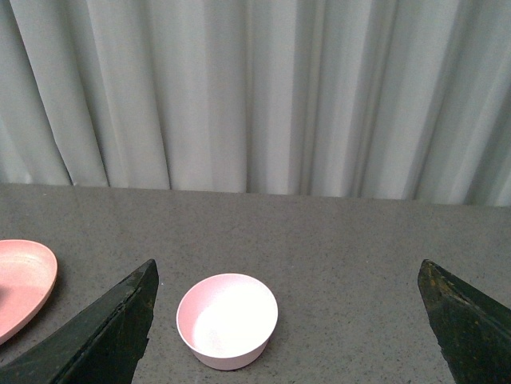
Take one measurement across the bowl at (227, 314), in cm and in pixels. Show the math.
Actual size ≈ 12.2 cm
Edges: (203, 362), (247, 276)
Size in pixels = √((247 − 203)² + (362 − 276)²) = 97 px
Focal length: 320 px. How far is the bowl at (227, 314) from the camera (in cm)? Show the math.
Depth = focal length × actual size ÷ size in pixels = 320 × 12.2 ÷ 97 = 40.2 cm
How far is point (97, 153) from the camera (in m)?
0.70
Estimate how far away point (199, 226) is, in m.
0.61
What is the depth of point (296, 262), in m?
0.53
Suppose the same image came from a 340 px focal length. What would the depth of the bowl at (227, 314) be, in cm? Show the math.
Depth = focal length × actual size ÷ size in pixels = 340 × 12.2 ÷ 97 = 42.8 cm
